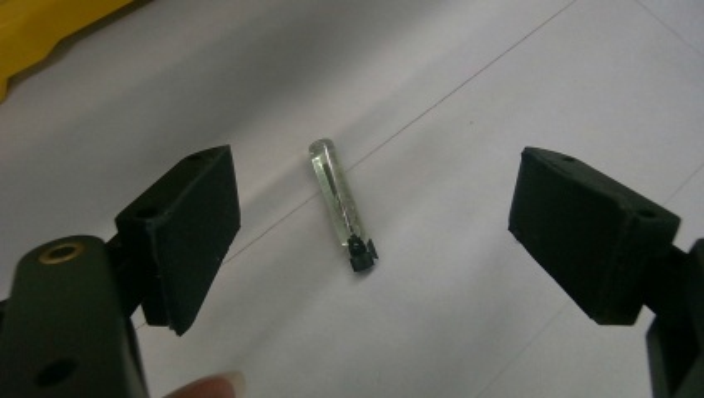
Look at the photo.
[INFO] the spot at pixel (211, 19) distance from lens: 161 mm
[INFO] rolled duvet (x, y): not in this picture
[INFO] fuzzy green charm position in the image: not visible
[INFO] the white table at (513, 75) z distance from camera: 162 mm
[INFO] the spot at pixel (412, 261) camera range: 135 mm
[INFO] black cap in view: YES
